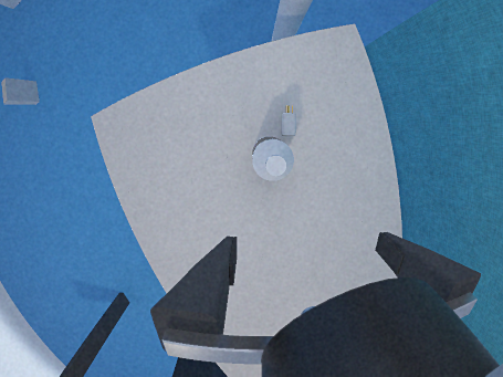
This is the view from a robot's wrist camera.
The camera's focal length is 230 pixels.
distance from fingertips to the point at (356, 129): 0.443m
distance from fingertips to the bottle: 0.227m
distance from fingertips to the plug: 0.371m
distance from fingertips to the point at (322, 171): 0.412m
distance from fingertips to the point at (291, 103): 0.408m
